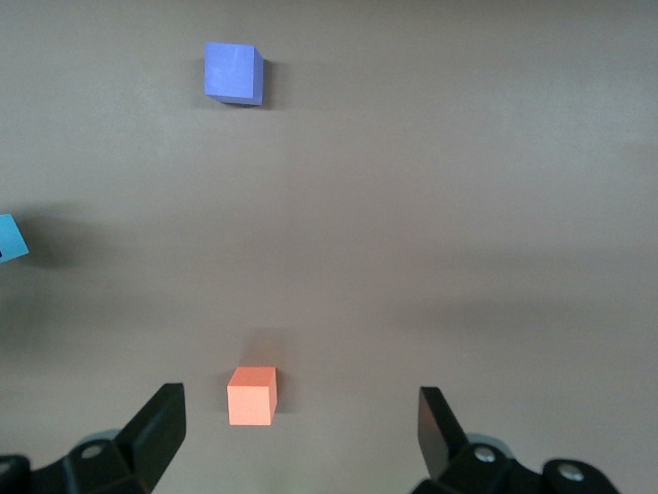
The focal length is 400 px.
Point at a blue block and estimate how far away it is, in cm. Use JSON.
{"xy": [233, 66], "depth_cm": 48.0}
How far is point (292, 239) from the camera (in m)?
0.58
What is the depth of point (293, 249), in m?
0.58
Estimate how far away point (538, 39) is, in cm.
52.1
